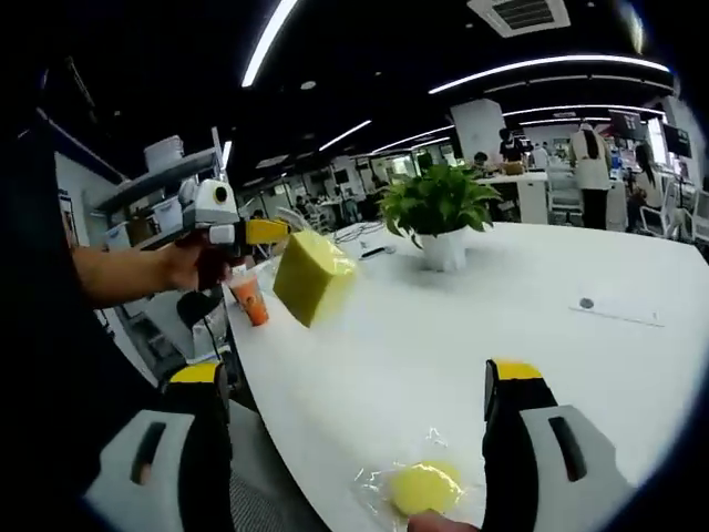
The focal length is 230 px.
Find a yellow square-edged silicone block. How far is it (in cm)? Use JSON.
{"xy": [314, 278], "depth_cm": 21.7}
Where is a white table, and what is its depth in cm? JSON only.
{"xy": [466, 344], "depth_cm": 38.9}
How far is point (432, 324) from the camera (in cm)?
48.1
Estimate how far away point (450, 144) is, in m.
5.241
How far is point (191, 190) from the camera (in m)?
0.254
